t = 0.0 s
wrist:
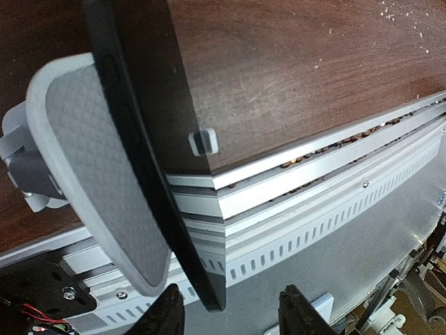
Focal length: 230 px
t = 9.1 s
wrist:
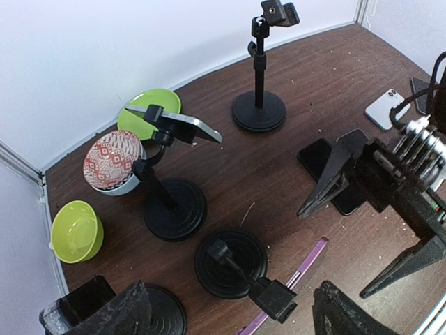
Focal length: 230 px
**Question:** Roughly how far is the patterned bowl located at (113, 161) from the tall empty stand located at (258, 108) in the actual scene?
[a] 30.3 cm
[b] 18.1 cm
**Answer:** a

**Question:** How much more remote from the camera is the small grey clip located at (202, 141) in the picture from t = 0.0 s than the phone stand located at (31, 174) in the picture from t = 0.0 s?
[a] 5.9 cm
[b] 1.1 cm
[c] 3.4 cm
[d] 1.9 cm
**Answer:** a

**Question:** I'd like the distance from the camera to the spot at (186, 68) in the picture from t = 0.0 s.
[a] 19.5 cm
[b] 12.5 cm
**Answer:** b

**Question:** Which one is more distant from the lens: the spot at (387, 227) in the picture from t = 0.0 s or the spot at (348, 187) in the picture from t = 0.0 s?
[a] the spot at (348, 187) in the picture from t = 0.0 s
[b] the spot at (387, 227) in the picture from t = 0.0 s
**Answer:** b

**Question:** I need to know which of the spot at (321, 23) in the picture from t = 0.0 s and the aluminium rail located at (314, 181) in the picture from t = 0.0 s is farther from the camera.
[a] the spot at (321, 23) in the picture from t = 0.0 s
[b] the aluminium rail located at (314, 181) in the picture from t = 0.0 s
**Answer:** b

